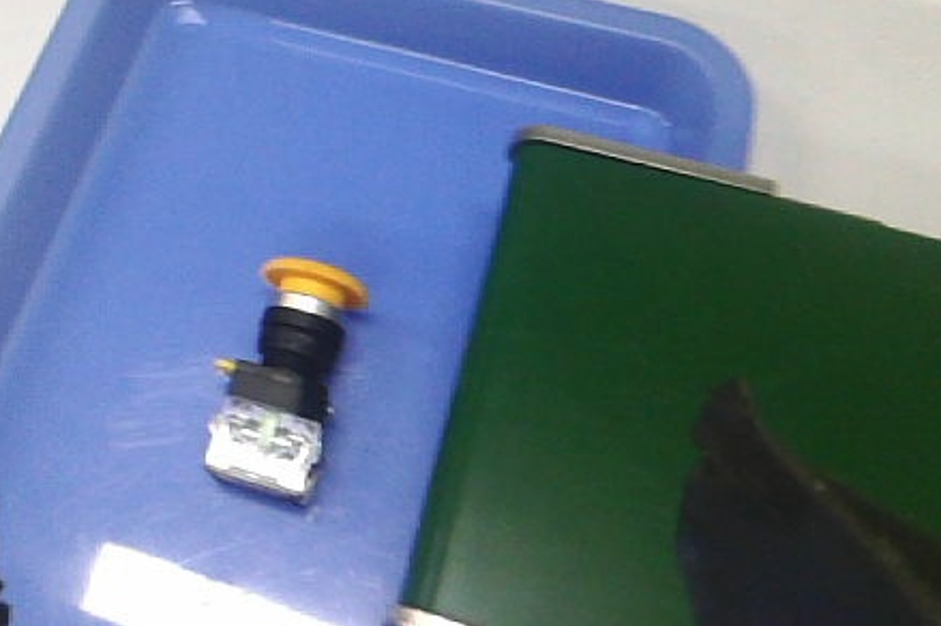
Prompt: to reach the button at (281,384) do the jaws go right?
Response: Nope

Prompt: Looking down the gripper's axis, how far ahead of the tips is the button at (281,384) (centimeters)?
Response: 21.3 centimeters

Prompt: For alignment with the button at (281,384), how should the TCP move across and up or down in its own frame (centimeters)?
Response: Left: 1.4 centimeters, down: 8.3 centimeters

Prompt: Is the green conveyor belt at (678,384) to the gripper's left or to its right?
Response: Right

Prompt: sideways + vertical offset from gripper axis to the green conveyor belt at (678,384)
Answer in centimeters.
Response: Right: 10.2 centimeters, down: 6.6 centimeters

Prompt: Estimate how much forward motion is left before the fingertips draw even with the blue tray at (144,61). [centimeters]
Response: 34.6 centimeters

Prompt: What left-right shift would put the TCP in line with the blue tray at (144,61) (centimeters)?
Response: Left: 7.4 centimeters

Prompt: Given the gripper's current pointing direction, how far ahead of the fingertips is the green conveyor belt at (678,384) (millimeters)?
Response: 177 millimeters

